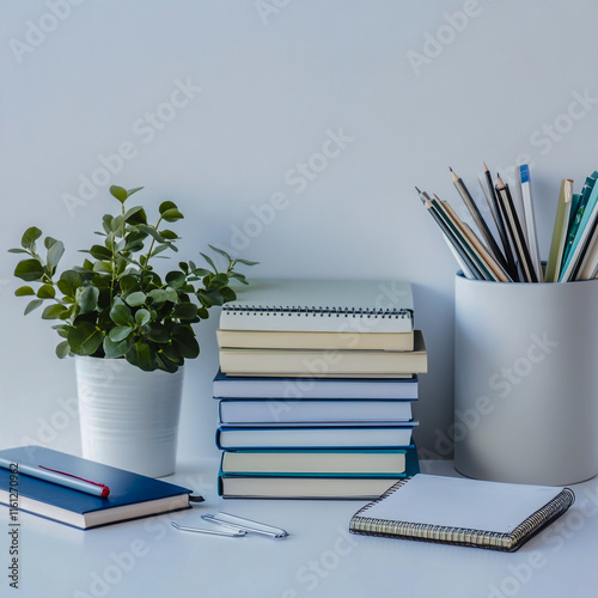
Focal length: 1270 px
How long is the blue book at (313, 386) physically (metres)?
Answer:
0.20 m
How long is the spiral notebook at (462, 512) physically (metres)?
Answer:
0.20 m
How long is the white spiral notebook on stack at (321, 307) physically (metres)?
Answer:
0.19 m
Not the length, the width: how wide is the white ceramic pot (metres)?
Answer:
0.13 m
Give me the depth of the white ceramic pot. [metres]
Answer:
1.32 m
